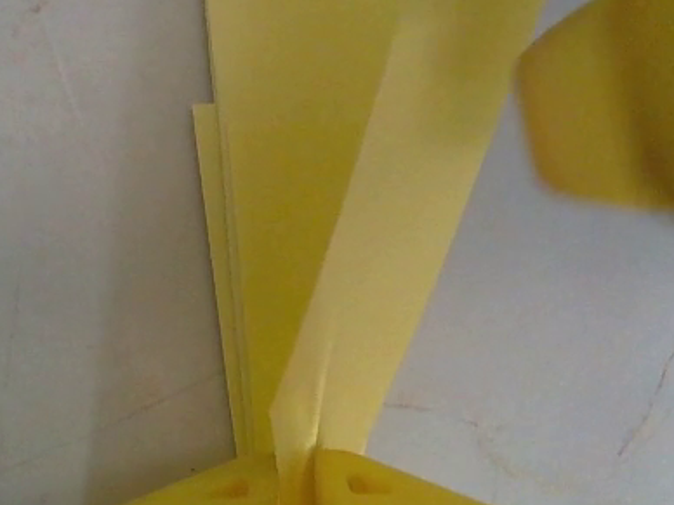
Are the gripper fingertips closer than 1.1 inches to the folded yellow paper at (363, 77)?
no

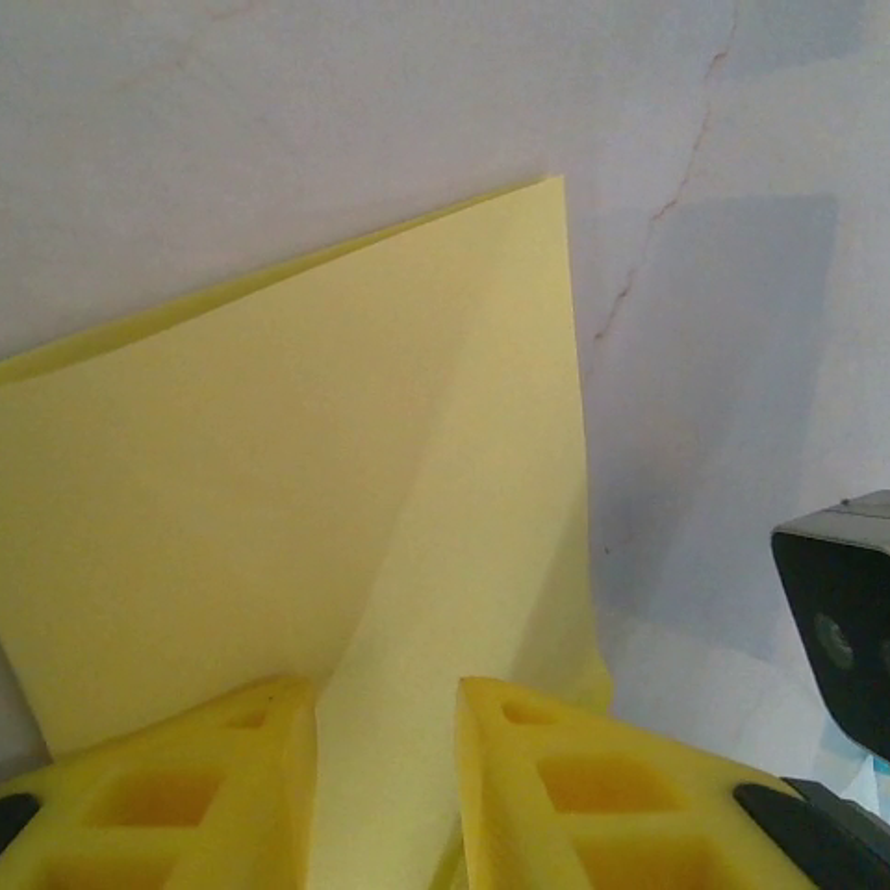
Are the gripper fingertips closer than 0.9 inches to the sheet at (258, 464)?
no

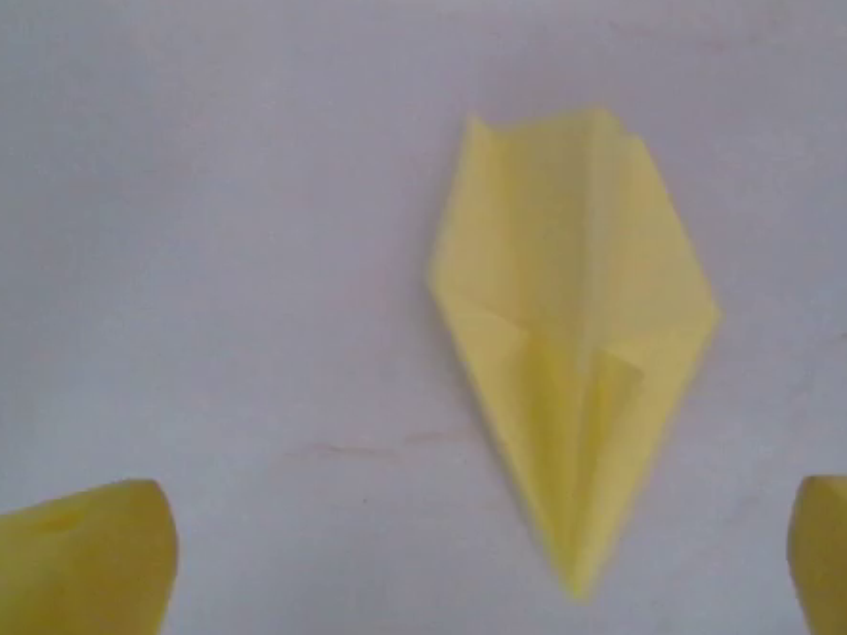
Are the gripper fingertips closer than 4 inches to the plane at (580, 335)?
no

